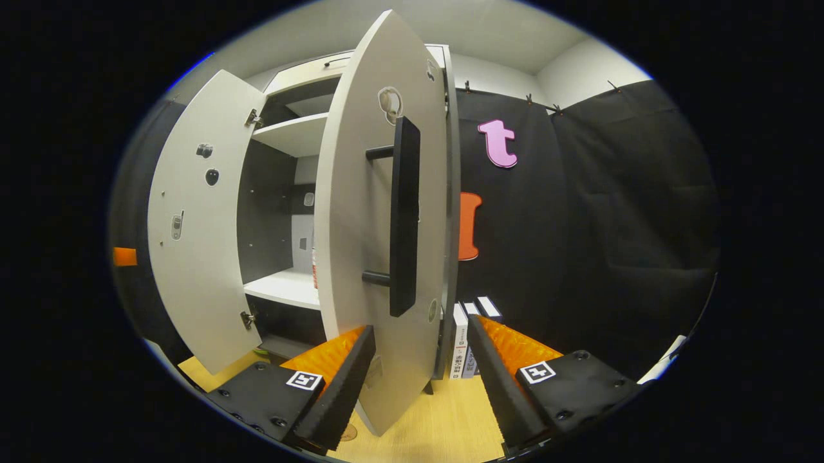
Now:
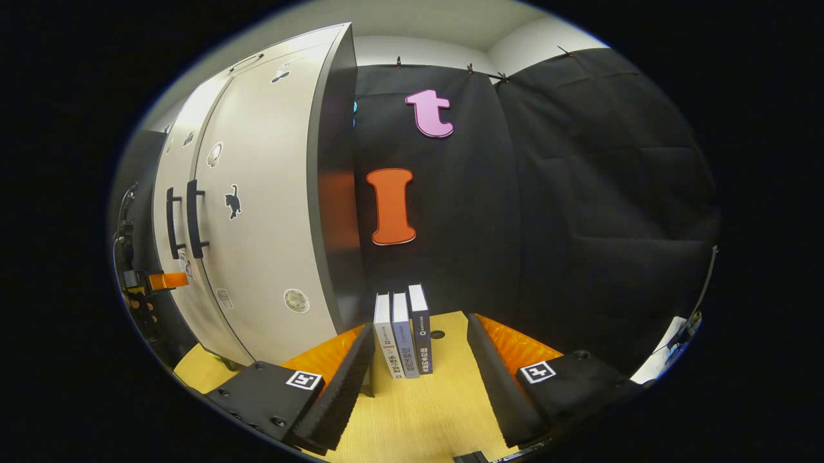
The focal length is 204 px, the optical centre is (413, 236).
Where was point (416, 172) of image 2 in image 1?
[484, 198]
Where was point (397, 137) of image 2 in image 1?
[470, 164]
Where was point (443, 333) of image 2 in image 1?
hidden
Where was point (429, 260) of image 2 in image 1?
[489, 276]
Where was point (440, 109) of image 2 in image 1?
[507, 140]
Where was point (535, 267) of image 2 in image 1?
[572, 289]
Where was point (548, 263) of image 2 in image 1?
[583, 286]
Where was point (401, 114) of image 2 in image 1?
[473, 142]
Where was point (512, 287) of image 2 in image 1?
[550, 306]
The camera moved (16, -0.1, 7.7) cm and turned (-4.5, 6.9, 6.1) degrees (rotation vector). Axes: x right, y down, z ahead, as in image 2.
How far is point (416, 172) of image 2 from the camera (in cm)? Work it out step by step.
Match in image 1: (484, 198)
Lens distortion: too large to triangulate
Depth ≈ 67.8 cm
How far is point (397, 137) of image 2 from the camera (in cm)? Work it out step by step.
Match in image 1: (470, 164)
Lens distortion: too large to triangulate
Depth ≈ 64.7 cm
